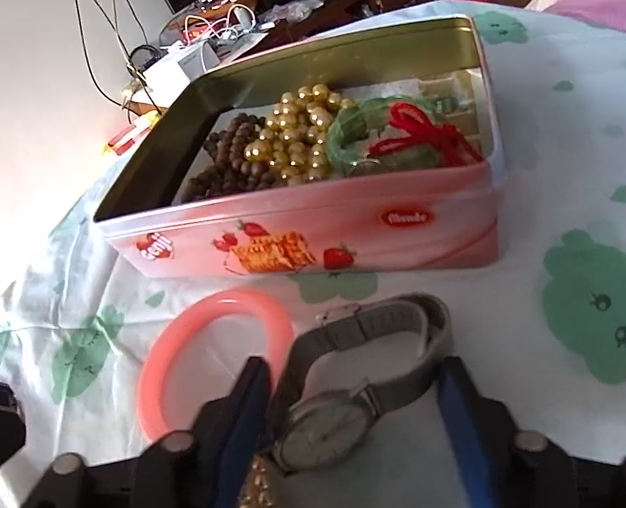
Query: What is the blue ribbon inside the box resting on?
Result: The ribbon is red, not blue; it's on something green.
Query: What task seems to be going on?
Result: Probably picking up a watch, perhaps to put it away.
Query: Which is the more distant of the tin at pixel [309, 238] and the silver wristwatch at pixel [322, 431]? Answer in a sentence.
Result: Of the two, the tin at pixel [309, 238] and the silver wristwatch at pixel [322, 431], the farther is the tin.
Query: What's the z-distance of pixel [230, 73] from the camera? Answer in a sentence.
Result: In this image, the depth of pixel [230, 73] is roughly 25.7 cm.
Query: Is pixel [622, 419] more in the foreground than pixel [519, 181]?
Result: Yep
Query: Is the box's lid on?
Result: No, the box is open.
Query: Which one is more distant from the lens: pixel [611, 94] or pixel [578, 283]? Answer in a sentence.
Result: Of the pair pixel [611, 94] and pixel [578, 283], the one farther out is pixel [611, 94].
